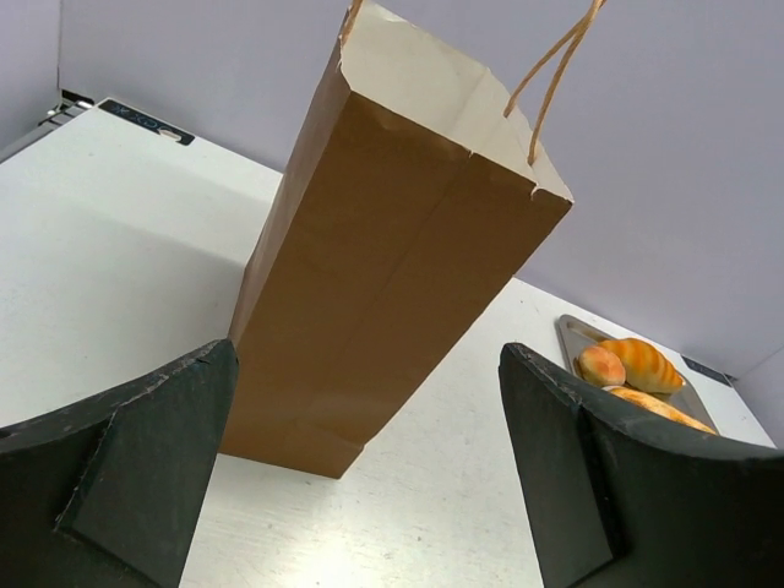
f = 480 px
[request] how much left or right till im lined up with the brown bag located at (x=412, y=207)
No need to be exact. Tell me briefly.
[reply] My estimate is 0.02 metres to the right.
[request] would 0.043 metres of forward travel leave the gripper short of the brown bag
True or false?
[reply] true
